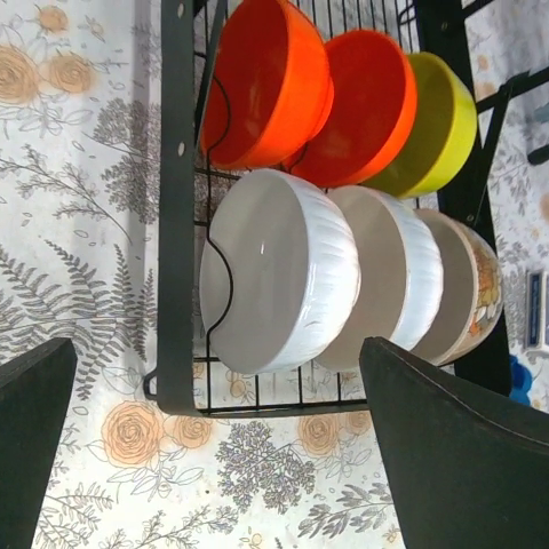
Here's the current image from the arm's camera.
The gripper's remaining advance to be level with the white bowl at (280, 235) is 103mm.
The flower-patterned beige bowl at (469, 311) lies roughly 217mm from the fingertips.
With respect to the fingers, the white bowl at (280, 235) is located on the right.
